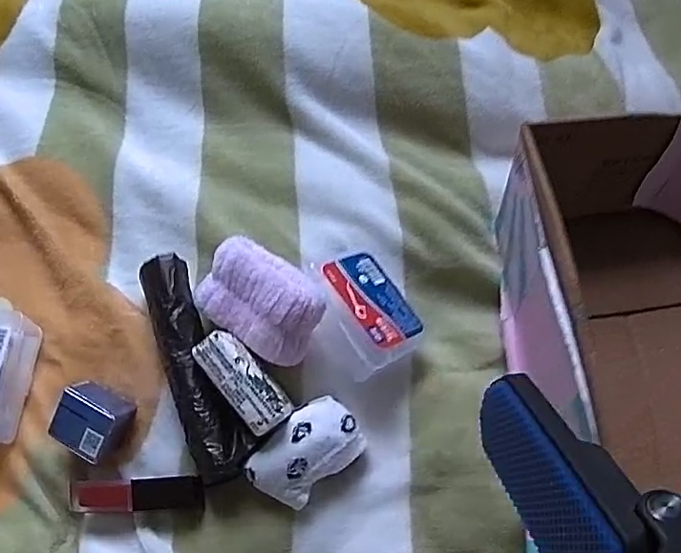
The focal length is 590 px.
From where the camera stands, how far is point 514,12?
18.85 inches

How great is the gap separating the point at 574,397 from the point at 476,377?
103mm

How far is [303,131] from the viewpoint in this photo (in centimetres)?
44.2

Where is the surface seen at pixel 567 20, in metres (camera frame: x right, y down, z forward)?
(0.216, -0.222, 0.470)

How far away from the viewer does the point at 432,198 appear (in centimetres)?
41.1

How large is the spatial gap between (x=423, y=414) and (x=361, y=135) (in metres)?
0.211

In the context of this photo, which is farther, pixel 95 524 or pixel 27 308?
pixel 27 308

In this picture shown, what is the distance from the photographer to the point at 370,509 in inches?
13.04

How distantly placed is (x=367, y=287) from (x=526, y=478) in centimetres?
26.1

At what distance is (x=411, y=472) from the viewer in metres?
0.341

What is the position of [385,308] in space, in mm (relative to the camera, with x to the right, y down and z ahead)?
(28, 20, 361)

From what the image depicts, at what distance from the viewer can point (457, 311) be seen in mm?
393

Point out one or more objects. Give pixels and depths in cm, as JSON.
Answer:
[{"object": "black-and-white packet", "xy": [240, 376], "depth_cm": 32.0}, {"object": "red label", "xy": [370, 314], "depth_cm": 35.2}, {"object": "small blue box", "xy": [93, 417], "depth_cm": 31.6}, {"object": "flowered blanket", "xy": [230, 95], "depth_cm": 44.9}, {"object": "white patterned sock", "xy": [308, 449], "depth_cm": 31.9}, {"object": "red lipstick", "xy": [134, 493], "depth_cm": 31.6}]

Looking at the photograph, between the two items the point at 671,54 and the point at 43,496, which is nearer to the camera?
the point at 43,496

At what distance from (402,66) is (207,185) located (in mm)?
177

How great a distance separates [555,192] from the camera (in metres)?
0.377

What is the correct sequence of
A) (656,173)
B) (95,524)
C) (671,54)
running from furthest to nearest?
(671,54) → (656,173) → (95,524)

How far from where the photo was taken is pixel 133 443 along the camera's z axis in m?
0.342
